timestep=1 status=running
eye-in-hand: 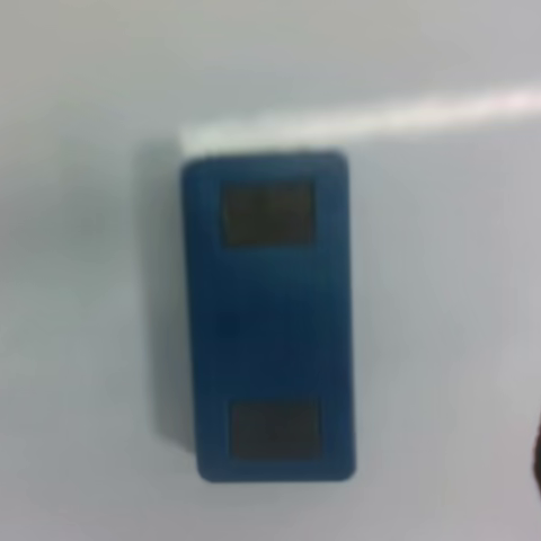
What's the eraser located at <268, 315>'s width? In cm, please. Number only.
4.9
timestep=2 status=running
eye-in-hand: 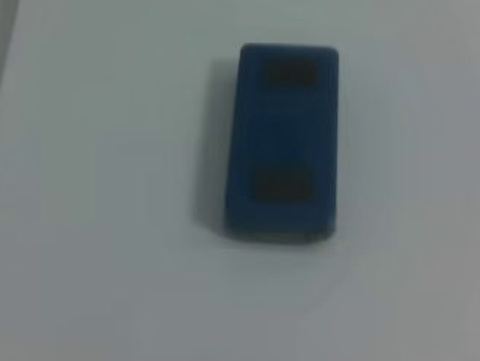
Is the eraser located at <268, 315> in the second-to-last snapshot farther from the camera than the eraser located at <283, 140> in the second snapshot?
nope
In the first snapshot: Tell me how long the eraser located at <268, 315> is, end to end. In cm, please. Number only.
10.1
